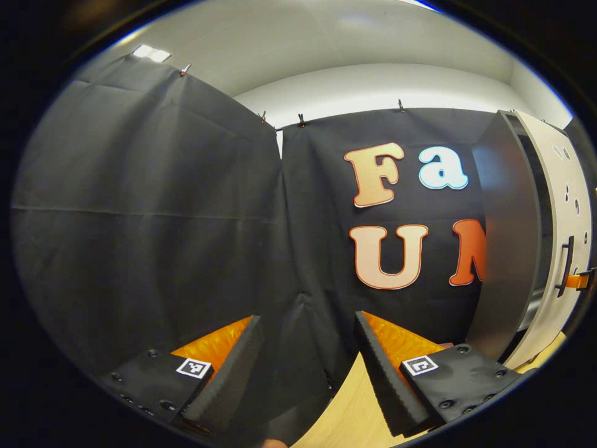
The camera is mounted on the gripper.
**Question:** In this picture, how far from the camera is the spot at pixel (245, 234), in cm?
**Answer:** 69.9 cm from the camera.

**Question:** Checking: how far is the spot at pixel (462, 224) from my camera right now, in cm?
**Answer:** The spot at pixel (462, 224) sits about 61.5 cm away.

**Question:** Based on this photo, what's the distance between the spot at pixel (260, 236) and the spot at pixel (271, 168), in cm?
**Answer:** About 39.4 cm apart.

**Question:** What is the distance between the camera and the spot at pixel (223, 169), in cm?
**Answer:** Close to 62.8 cm.

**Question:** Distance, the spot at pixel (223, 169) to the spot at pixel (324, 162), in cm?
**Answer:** About 52.7 cm apart.

